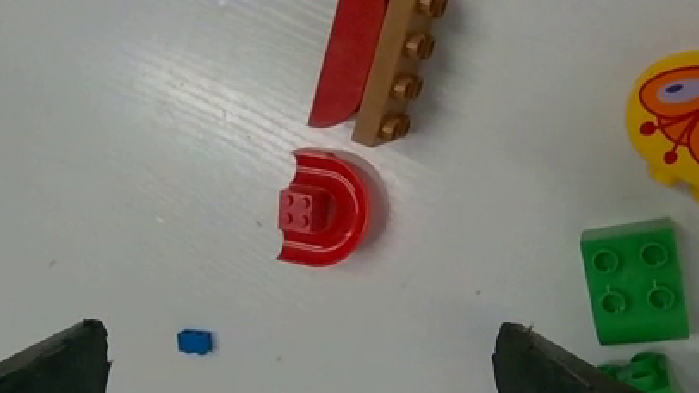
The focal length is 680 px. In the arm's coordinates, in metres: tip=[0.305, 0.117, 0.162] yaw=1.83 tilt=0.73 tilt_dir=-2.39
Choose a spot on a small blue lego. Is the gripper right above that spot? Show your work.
Small blue lego: at (195, 342)
Where the gripper would land: (455, 214)
Offset right in the image ≈ -0.130 m
Offset up in the image ≈ -0.075 m
Image right, in the arm's axes = (cos(yaw), sin(yaw)) = (cos(1.83), sin(1.83)) = (-0.256, 0.967)
Image up, in the arm's axes = (-sin(yaw), cos(yaw)) = (-0.967, -0.256)
Move = offset right · image right + offset up · image up = -0.130 · (-0.256, 0.967) + (-0.075) · (-0.967, -0.256) = (0.106, -0.107) m
New position = tip + move = (0.305, 0.117) + (0.106, -0.107) = (0.411, 0.010) m
Length of the move = √(0.106² + (-0.107)²) = 0.151 m
Lined up (within 0.02 m)? 0.151 ≥ 0.02, so no
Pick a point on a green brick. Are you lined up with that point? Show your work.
Green brick: at (630, 261)
Where the gripper would land: (455, 214)
Offset right in the image ≈ 0.069 m
Offset up in the image ≈ -0.009 m
Image right, in the arm's axes = (cos(yaw), sin(yaw)) = (cos(1.83), sin(1.83)) = (-0.256, 0.967)
Image up, in the arm's axes = (-sin(yaw), cos(yaw)) = (-0.967, -0.256)
Move = offset right · image right + offset up · image up = 0.069 · (-0.256, 0.967) + (-0.009) · (-0.967, -0.256) = (-0.009, 0.069) m
New position = tip + move = (0.305, 0.117) + (-0.009, 0.069) = (0.296, 0.186) m
Length of the move = √((-0.009)² + 0.069²) = 0.070 m
Lined up (within 0.02 m)? 0.070 ≥ 0.02, so no
